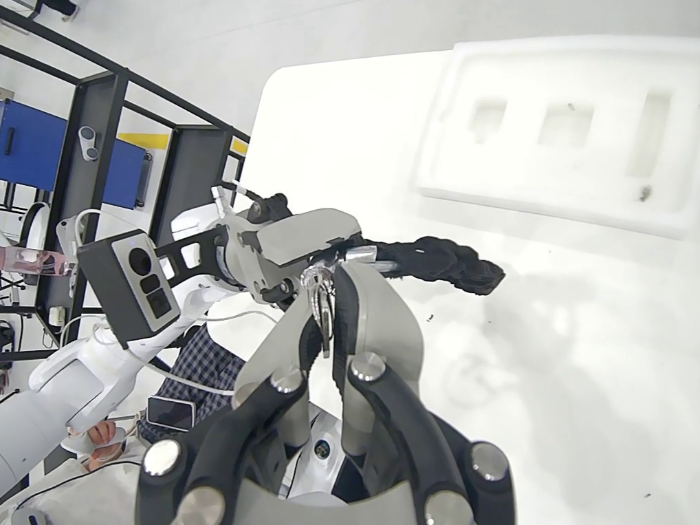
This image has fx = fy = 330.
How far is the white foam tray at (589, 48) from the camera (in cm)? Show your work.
Physical size ≈ 20.9 cm
Opposite edges: (564, 218), (596, 36)
Apparent size = sqrt((596 - 564)^2 + (218 - 36)^2) = 185 px
Distance from the camera = focal length * physical size / apparent size = 330 * 20.9 / 185 = 37.3 cm
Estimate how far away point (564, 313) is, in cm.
38.0
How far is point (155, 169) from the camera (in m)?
2.003
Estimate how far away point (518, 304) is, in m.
0.408
